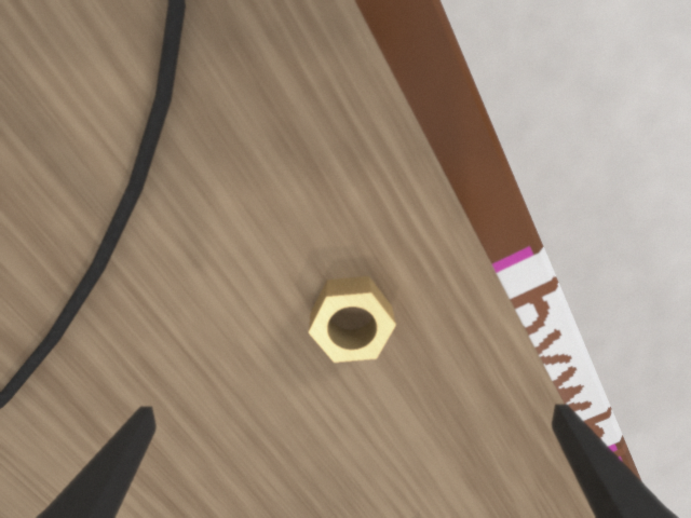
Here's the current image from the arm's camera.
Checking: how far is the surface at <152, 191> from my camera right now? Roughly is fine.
Estimated at 127 mm.

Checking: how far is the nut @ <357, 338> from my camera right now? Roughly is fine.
Estimated at 139 mm.

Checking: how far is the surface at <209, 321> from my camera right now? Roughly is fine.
Estimated at 141 mm.

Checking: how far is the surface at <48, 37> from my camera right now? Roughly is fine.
Estimated at 113 mm.

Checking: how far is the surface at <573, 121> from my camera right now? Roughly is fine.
Estimated at 841 mm.

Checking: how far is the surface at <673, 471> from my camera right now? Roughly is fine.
Estimated at 1147 mm.

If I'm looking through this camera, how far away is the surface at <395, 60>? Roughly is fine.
About 117 mm.

